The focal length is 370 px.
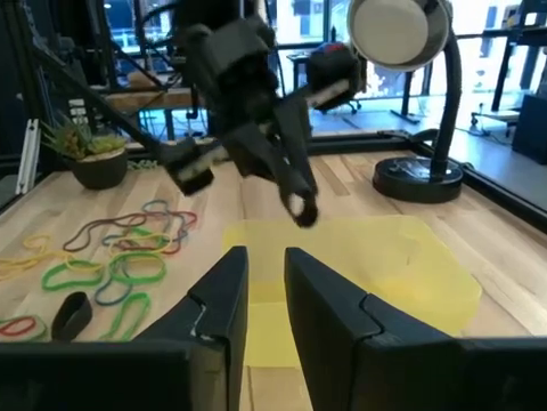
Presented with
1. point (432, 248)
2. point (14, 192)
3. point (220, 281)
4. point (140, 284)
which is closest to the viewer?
point (220, 281)

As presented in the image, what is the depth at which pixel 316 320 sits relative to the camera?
0.085m

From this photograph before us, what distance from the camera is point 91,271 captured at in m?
0.395

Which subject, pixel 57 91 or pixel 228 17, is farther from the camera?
pixel 57 91

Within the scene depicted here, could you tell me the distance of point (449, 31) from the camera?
1.583 feet

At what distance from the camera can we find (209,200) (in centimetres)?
56.7

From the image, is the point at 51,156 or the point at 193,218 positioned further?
the point at 51,156

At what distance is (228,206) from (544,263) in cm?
37.6

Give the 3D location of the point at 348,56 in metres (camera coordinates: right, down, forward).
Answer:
(0.060, -0.121, 0.308)

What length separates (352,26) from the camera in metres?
0.494

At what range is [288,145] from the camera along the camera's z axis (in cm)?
29.8

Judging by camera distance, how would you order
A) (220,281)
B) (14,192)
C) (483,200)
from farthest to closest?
(14,192) > (483,200) > (220,281)

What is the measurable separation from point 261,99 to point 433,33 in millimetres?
269

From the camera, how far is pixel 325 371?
80 millimetres

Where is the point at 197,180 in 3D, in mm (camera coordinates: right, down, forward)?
(-70, -23, 338)

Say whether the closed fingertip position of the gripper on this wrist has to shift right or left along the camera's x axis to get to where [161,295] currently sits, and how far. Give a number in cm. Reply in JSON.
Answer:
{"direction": "left", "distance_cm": 11.1}

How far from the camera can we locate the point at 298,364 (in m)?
0.285

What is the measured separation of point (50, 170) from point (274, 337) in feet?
2.007

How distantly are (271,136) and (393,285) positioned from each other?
0.188 meters

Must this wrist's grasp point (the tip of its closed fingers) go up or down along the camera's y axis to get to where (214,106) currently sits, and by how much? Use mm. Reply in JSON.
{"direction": "up", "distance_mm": 101}

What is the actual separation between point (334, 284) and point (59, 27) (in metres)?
2.798

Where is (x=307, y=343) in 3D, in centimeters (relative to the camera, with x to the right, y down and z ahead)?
(0.8, 3.3, 9.1)

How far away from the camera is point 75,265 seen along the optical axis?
0.404 metres

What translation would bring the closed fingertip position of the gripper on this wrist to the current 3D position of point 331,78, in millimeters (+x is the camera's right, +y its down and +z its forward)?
(47, -124, 206)

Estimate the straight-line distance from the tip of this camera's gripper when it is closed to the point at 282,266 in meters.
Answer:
0.273

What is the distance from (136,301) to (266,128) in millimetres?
206

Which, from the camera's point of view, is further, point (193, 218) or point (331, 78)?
point (193, 218)
